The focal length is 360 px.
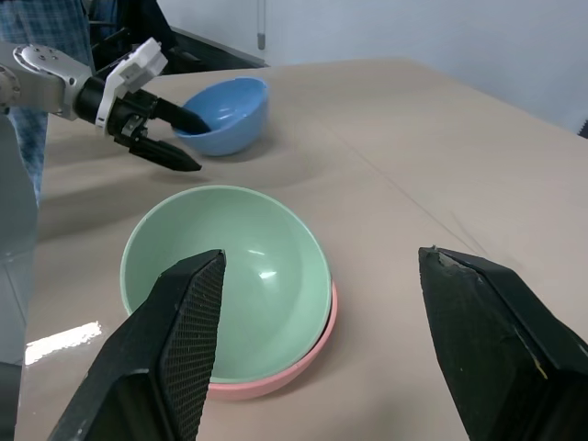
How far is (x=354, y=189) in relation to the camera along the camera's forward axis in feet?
1.43

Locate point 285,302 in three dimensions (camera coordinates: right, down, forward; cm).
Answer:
(-0.2, 6.0, 26.0)

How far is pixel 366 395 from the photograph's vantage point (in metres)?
0.24

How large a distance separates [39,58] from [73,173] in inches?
4.91

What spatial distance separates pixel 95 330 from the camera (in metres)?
0.28

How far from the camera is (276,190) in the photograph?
1.382 feet

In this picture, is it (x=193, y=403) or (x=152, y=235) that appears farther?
(x=152, y=235)

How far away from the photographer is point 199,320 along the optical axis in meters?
0.08

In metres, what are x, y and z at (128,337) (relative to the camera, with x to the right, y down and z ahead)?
(-0.028, 0.020, 0.062)

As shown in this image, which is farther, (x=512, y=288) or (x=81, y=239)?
(x=81, y=239)

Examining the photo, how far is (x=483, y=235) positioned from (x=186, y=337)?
1.275 ft

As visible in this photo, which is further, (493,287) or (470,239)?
(470,239)

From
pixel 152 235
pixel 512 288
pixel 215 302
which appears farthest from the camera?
pixel 152 235

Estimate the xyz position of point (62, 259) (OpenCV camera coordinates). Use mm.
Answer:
(-205, 36, 328)

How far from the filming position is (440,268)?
0.09 m

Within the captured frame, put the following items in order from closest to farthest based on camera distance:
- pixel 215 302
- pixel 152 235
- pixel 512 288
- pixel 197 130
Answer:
1. pixel 512 288
2. pixel 215 302
3. pixel 152 235
4. pixel 197 130

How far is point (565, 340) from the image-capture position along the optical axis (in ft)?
0.19

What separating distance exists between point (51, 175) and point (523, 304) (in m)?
0.48

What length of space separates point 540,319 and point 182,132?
1.434 ft

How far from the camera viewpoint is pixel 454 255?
85mm

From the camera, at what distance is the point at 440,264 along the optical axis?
8.9cm

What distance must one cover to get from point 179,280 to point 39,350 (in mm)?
258

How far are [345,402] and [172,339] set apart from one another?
0.21 metres
